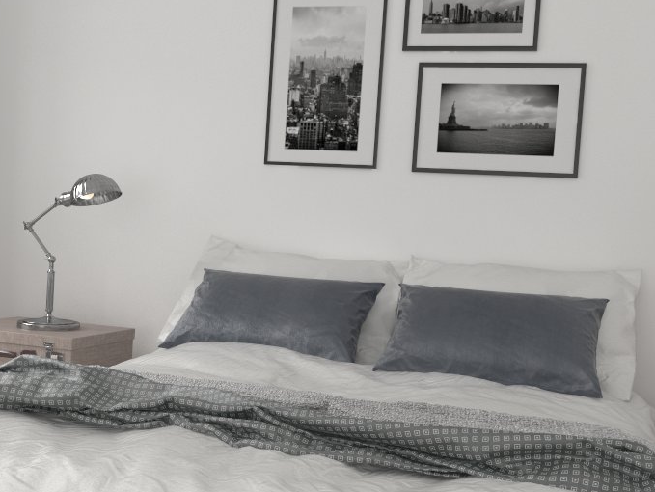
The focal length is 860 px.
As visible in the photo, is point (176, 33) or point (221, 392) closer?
point (221, 392)

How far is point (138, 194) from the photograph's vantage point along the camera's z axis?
4274 mm

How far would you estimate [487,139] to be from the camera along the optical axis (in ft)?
12.3

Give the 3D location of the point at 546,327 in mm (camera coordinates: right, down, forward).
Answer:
(799, 297, 3098)

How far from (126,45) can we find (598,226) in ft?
7.95

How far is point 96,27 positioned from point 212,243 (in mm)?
1285

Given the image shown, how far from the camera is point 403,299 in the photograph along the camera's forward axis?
3431mm

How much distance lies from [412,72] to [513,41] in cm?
46

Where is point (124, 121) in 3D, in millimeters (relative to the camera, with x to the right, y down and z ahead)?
(-1007, -619, 4302)

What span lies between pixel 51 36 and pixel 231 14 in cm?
99

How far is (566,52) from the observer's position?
3675 millimetres

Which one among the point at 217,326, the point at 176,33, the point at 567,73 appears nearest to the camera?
the point at 217,326

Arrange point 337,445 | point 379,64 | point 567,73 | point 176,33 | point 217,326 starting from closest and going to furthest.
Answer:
1. point 337,445
2. point 217,326
3. point 567,73
4. point 379,64
5. point 176,33

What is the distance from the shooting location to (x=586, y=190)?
364 cm

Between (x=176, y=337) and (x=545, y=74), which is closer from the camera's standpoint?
(x=176, y=337)

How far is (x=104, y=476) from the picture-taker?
1796 millimetres

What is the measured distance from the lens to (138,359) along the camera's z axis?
3258 mm

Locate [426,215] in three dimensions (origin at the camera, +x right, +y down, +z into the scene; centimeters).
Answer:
(45, -14, 384)

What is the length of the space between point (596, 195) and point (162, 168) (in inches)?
80.8

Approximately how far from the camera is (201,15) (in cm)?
418

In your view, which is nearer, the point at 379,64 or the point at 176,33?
the point at 379,64

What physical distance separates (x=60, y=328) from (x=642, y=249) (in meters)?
2.53

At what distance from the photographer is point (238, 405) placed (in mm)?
2126
